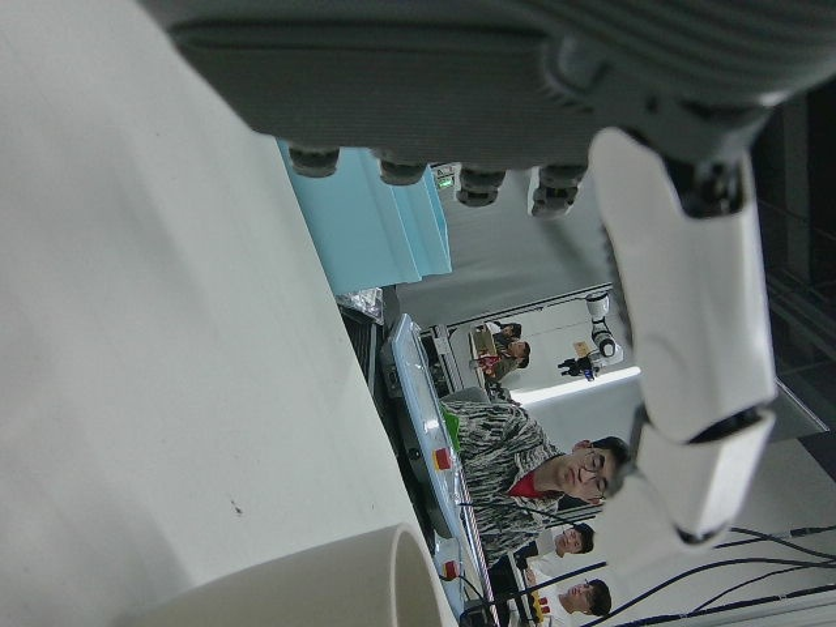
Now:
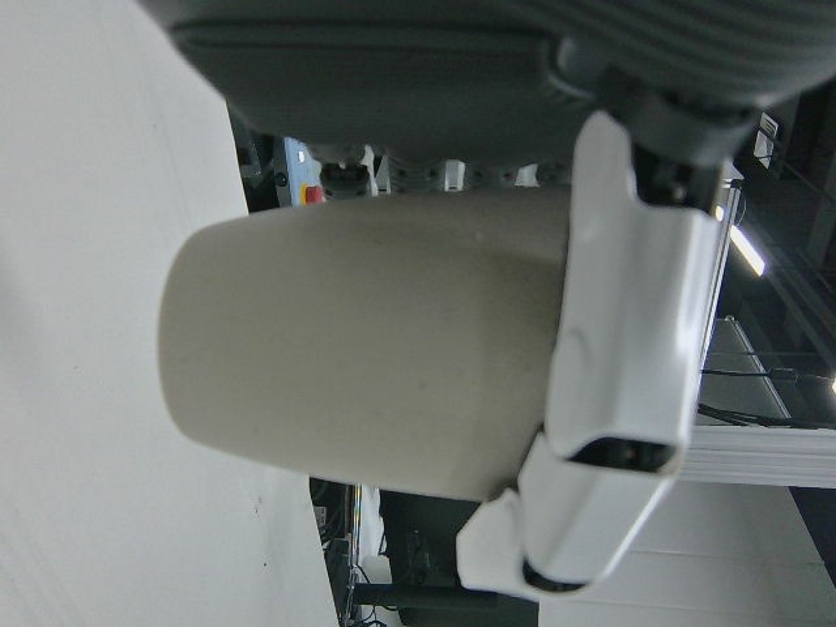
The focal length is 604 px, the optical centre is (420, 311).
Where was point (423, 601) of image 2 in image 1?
out of view
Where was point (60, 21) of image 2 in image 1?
[329, 485]
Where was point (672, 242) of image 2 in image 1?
moved
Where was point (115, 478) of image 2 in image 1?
out of view
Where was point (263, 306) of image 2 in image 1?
out of view
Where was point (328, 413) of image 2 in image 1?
out of view
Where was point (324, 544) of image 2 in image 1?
out of view
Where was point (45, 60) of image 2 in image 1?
[332, 528]
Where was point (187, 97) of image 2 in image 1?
[373, 455]
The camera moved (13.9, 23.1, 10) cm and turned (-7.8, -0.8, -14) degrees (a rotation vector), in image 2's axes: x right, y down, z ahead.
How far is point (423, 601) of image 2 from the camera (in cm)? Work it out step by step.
Same point in image 1: out of view, so can't triangulate
Estimated depth ≈ 118.2 cm
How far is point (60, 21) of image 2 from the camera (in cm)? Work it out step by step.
Same point in image 1: (329, 485)
Lens distortion: small
Without the rotation = (329, 485) rotated by (7.8, 0.8, 14) degrees = (311, 374)
Parallax in y = 374 - 21 = 353 px
Pixels from centre = 374 - 311 = 63 px
Depth = (focal length × move down - pixels from centre × move ahead) / parallax = (604 × 23.1 - 63 × 10) / 353 = (13952.4 - 630) / 353 = 13322.4 / 353 = 37.7 cm
